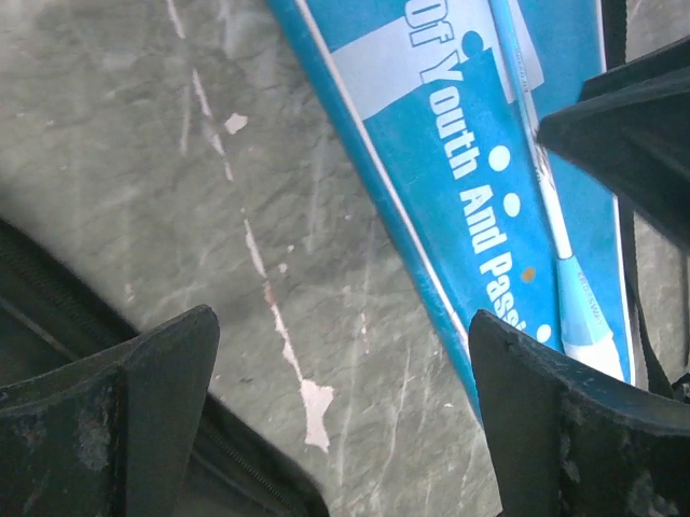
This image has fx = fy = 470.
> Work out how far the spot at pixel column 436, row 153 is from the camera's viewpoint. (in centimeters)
20.4 centimeters
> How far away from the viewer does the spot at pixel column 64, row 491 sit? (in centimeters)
7.4 centimeters
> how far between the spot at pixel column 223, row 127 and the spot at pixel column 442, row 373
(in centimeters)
16.0 centimeters
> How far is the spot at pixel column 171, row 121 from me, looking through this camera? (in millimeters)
170 millimeters
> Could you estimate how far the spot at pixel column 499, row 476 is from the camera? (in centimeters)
11.3 centimeters
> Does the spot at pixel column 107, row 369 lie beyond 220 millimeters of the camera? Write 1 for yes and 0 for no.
0
